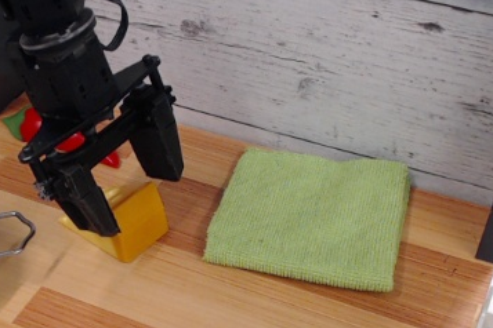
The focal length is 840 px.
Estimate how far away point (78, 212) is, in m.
0.468
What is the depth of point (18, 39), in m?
0.432
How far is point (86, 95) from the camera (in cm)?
43.0
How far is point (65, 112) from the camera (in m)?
0.441
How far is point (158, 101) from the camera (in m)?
0.461
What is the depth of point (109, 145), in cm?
45.6
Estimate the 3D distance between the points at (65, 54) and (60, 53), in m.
0.003
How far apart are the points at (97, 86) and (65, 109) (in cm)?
2.1
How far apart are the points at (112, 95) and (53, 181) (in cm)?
5.5
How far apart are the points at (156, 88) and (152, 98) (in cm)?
1.0
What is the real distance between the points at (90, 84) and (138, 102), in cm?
4.7
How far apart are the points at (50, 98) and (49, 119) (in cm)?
1.2
